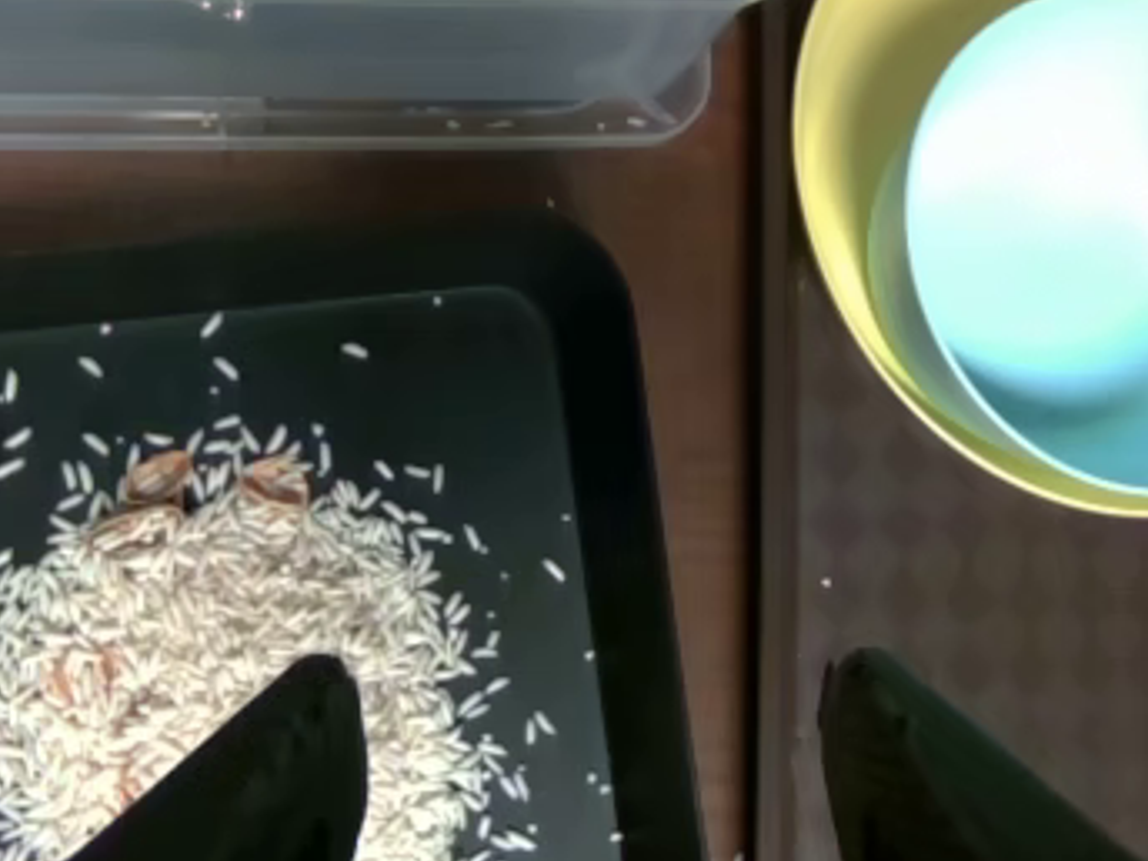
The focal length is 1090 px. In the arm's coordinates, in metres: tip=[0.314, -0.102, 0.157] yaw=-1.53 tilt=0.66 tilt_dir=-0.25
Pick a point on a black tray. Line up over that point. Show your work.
Black tray: at (488, 392)
Where the gripper would land: (424, 588)
Error right in the picture ≈ 0.014 m
Error up in the picture ≈ 0.046 m
Picture right, in the arm's axes = (cos(yaw), sin(yaw)) = (cos(-1.53), sin(-1.53)) = (0.041, -0.999)
Picture up, in the arm's axes = (-sin(yaw), cos(yaw)) = (0.999, 0.041)
Move = error right · picture right + error up · picture up = 0.014 · (0.041, -0.999) + 0.046 · (0.999, 0.041) = (0.047, -0.012) m
New position = tip + move = (0.314, -0.102) + (0.047, -0.012) = (0.361, -0.114) m
Distance to move = √(0.047² + (-0.012)²) = 0.049 m
Already lined up (within 0.02 m)? 0.049 ≥ 0.02, so no
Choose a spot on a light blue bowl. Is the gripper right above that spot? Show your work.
Light blue bowl: at (1132, 225)
Where the gripper would land: (424, 588)
Error right in the picture ≈ 0.190 m
Error up in the picture ≈ 0.098 m
Picture right, in the arm's axes = (cos(yaw), sin(yaw)) = (cos(-1.53), sin(-1.53)) = (0.041, -0.999)
Picture up, in the arm's axes = (-sin(yaw), cos(yaw)) = (0.999, 0.041)
Move = error right · picture right + error up · picture up = 0.190 · (0.041, -0.999) + 0.098 · (0.999, 0.041) = (0.106, -0.186) m
New position = tip + move = (0.314, -0.102) + (0.106, -0.186) = (0.420, -0.288) m
Distance to move = √(0.106² + (-0.186)²) = 0.214 m
Lined up (within 0.02 m)? 0.214 ≥ 0.02, so no
